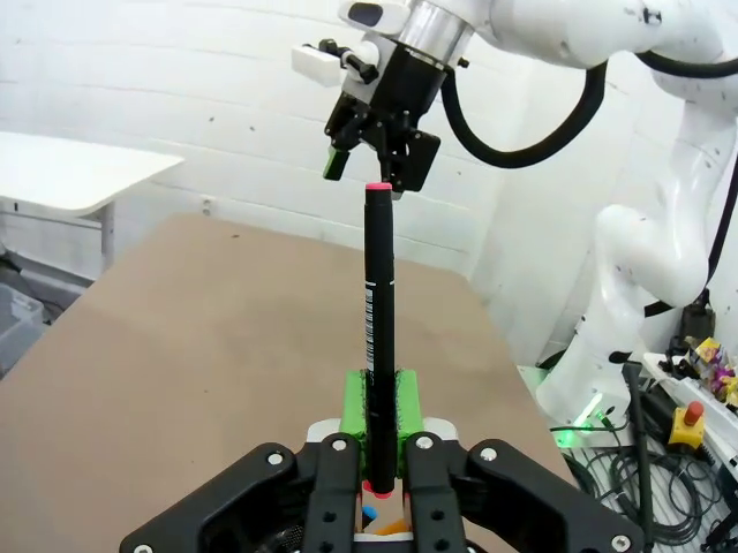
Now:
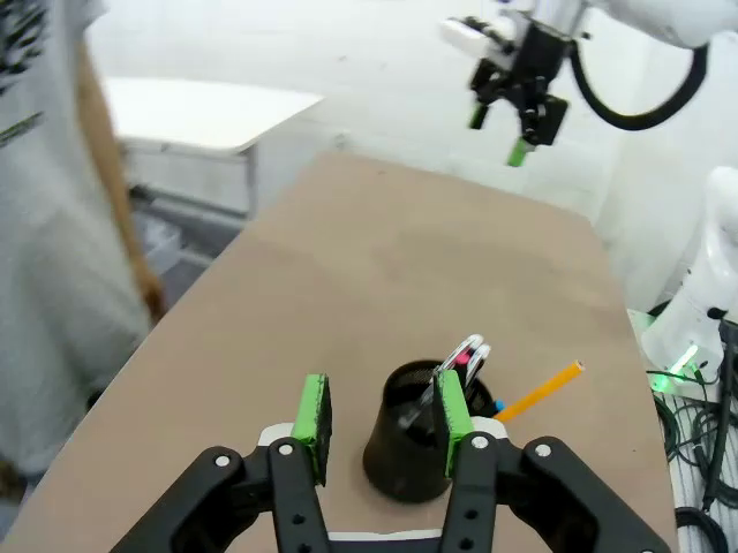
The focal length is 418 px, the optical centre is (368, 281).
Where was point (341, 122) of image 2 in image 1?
[207, 188]
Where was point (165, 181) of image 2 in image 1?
[32, 249]
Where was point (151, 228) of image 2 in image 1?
[15, 301]
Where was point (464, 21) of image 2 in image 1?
[320, 47]
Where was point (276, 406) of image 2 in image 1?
[101, 519]
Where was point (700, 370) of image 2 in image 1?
[607, 417]
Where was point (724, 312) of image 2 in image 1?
[628, 355]
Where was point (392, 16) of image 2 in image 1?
[263, 76]
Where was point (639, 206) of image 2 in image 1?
[516, 260]
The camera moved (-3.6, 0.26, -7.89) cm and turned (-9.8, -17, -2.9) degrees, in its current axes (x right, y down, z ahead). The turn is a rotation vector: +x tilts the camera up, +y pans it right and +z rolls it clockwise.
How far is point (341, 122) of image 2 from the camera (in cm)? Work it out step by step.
Match in image 1: (207, 188)
Lens distortion: too large to triangulate
Depth ≈ 175.7 cm
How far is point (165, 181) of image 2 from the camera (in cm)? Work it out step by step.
Match in image 1: (32, 249)
Lens distortion: too large to triangulate
Depth ≈ 223.0 cm
